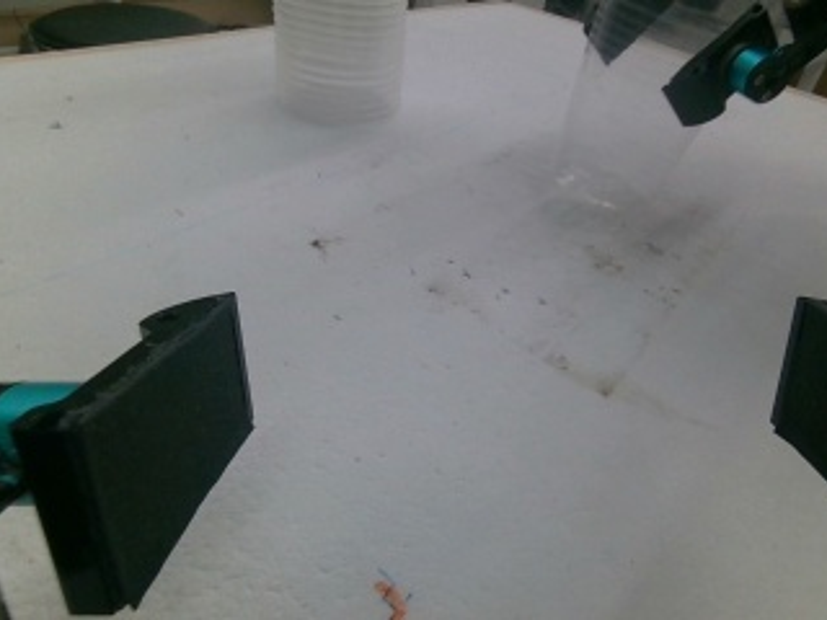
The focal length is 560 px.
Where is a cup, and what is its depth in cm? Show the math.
Position in the image: (339, 37)
Edge pixels: (277, 62), (401, 62)
Apparent size = 401 − 277 = 124 px
Actual size ≈ 6.6 cm
Distance = focal length × actual size / apparent size = 560 × 6.6 / 124 = 29.8 cm
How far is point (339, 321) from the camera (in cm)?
18.6
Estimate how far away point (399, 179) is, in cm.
26.9
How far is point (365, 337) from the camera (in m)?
0.183
